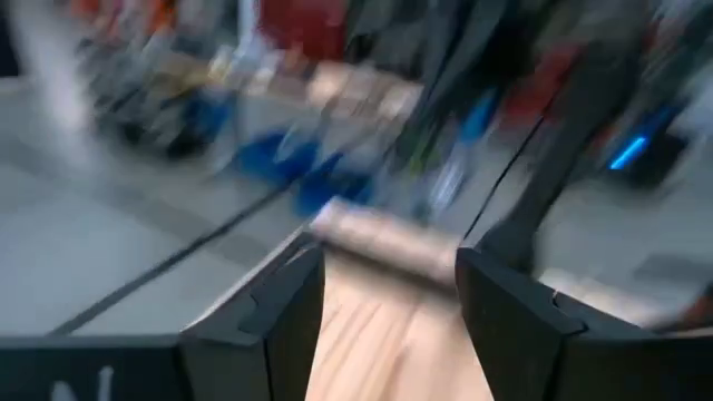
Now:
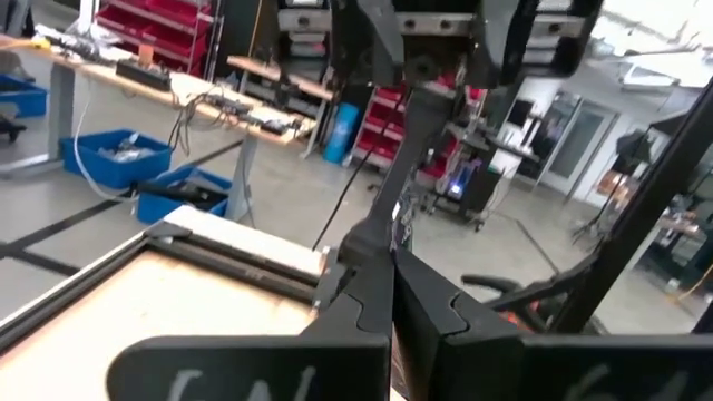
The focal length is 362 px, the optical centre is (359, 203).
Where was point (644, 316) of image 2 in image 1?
out of view
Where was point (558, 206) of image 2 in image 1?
out of view
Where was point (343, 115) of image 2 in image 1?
hidden
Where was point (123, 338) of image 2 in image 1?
hidden
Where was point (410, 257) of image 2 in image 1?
on the gripper
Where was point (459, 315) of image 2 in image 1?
on the gripper
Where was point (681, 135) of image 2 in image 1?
out of view
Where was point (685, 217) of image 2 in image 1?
out of view
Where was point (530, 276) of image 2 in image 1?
out of view
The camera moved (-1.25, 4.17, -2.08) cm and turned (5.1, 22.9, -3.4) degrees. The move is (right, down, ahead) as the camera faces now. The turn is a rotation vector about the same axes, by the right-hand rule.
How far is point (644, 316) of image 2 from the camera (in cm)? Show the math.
In image 1: out of view, so can't triangulate
Depth ≈ 331.3 cm
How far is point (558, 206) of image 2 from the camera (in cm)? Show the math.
In image 1: out of view, so can't triangulate
Depth ≈ 503.5 cm
